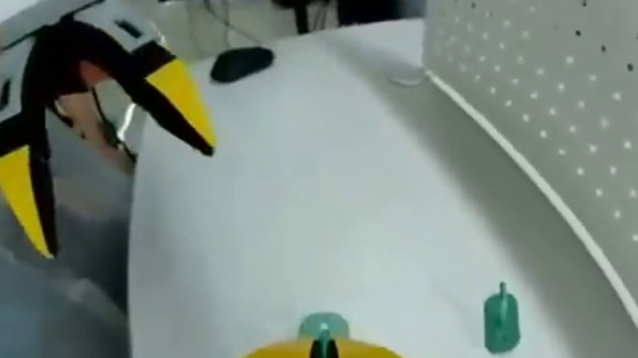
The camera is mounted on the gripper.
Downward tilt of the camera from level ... 46 deg
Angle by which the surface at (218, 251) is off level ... 0 deg
